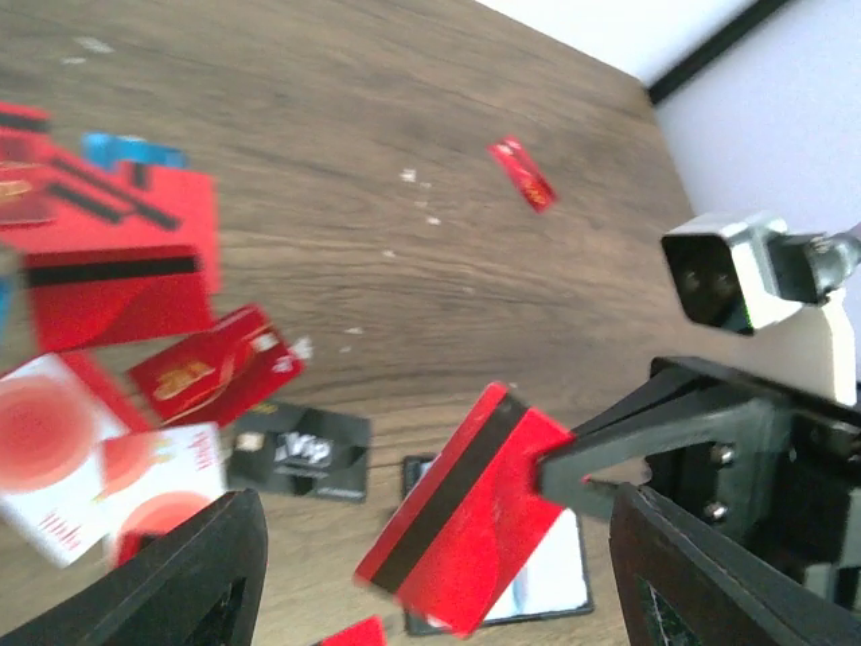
Moving 10 inches along the pointing direction, do the gripper's fingertips overshoot the card holder at (515,608)? yes
Toward which side of the frame must the card holder at (515,608) be moved to get to the thin black card at (291,450)? Say left or right. left
With the thin black card at (291,450) as the goal, is the required motion of the red credit card at (459,539) to the left or to the right in the image? left
The direction from the card holder at (515,608) to the thin black card at (291,450) in the image: down or up? up
